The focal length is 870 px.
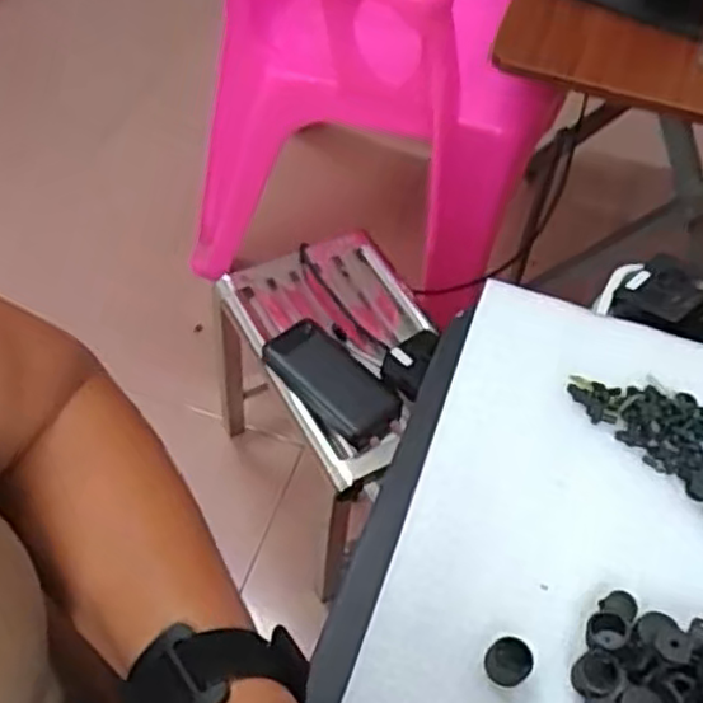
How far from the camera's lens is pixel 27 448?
33.1 cm

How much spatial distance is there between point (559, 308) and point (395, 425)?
0.49 m

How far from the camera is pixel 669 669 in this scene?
323mm

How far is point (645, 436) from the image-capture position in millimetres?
403

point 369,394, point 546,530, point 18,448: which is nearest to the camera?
point 18,448

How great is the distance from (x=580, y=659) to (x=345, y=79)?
0.93m

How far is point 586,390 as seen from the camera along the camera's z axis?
1.356ft

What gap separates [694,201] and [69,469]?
100.7cm

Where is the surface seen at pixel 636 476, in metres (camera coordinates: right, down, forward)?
(0.128, 0.056, 0.393)

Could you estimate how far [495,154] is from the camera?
1092 millimetres

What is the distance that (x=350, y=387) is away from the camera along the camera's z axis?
3.059 ft

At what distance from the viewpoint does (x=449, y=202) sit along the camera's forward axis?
45.17 inches

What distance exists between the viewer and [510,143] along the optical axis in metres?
1.08

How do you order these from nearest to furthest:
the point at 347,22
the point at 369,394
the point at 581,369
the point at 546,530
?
the point at 546,530
the point at 581,369
the point at 369,394
the point at 347,22

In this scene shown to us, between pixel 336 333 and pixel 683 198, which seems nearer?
pixel 336 333

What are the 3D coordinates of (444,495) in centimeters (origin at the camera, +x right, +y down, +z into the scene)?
(4.0, 6.3, 37.7)

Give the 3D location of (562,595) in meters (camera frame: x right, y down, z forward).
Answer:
(0.086, 0.100, 0.354)

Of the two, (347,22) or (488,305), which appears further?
(347,22)

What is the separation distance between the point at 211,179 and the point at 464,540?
3.675ft

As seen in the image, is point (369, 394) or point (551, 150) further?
point (551, 150)

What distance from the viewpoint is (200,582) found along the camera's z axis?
0.33 meters

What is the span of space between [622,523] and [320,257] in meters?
0.75

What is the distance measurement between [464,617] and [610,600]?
5.9 cm
